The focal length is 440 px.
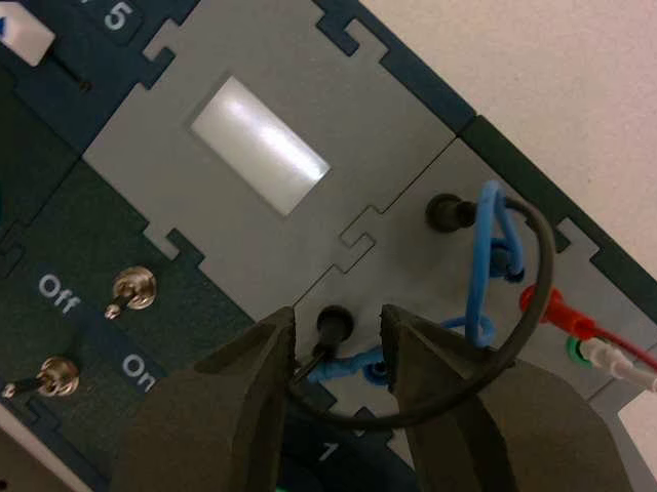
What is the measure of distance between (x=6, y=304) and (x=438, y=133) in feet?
0.607

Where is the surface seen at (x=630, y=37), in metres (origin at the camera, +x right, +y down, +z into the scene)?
(0.151, -0.105, 0.221)

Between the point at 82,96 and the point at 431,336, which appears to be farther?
the point at 82,96

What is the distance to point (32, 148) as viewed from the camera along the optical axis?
16.5cm

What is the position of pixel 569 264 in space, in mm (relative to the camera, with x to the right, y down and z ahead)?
(83, 7, 153)

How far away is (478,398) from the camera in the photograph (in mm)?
79

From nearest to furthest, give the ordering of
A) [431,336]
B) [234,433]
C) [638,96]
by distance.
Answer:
[234,433] < [431,336] < [638,96]

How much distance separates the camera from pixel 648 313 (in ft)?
0.498

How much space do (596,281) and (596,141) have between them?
11.2 cm

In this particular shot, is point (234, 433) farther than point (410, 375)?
No

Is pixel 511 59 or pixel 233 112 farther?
pixel 511 59

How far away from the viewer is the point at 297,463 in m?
0.172

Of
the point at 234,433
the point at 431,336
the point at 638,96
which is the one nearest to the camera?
the point at 234,433

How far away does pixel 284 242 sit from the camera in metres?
0.161

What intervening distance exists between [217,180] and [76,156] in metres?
0.057

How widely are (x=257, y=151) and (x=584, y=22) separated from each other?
18.5cm

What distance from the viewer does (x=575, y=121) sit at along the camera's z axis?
228 mm

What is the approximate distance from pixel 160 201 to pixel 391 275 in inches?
3.58

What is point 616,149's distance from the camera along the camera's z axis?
22.8 centimetres

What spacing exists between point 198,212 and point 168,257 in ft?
0.071

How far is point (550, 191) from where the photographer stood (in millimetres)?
150

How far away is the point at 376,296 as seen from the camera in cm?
16.0

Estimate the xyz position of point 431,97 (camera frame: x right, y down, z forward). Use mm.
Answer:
(35, -51, 150)
